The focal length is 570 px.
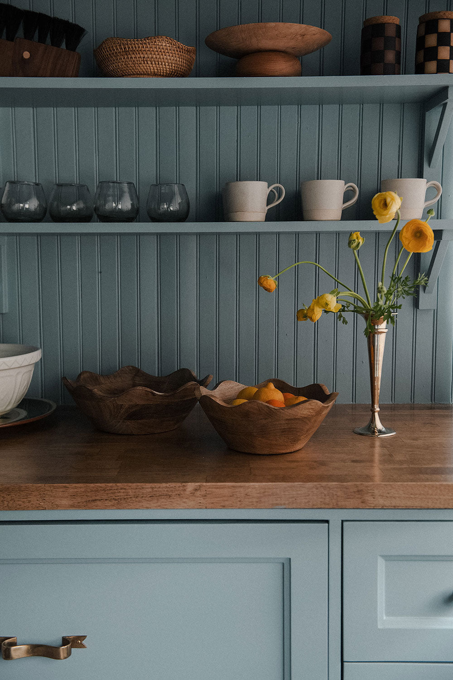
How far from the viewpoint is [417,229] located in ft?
3.99

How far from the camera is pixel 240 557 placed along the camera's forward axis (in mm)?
1056

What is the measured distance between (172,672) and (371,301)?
111cm

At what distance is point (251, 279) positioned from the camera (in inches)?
66.6

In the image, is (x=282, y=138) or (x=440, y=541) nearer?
(x=440, y=541)

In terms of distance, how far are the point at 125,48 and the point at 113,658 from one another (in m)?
1.35

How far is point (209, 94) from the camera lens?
1492 millimetres

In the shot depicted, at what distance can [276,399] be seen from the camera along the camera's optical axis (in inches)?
48.4

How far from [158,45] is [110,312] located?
73 cm

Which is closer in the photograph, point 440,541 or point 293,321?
point 440,541

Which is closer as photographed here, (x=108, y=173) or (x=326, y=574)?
(x=326, y=574)

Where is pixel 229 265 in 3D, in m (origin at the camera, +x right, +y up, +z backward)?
(0.01, 0.22, -1.69)

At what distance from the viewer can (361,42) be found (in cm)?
149

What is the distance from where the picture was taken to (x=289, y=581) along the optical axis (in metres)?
1.06

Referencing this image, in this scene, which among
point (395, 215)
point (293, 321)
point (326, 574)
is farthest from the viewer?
point (293, 321)

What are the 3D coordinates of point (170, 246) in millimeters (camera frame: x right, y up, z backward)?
(-164, 273, -1680)

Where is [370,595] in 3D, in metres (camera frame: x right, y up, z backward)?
(0.26, -0.47, -1.05)

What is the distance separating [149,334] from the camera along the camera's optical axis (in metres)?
1.71

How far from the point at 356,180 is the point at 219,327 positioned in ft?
1.91

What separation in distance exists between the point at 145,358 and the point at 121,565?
75 centimetres

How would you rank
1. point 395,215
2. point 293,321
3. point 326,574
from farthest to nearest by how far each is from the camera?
point 293,321, point 395,215, point 326,574

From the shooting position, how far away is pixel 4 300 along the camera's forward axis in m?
1.68

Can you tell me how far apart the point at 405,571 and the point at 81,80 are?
1321 millimetres
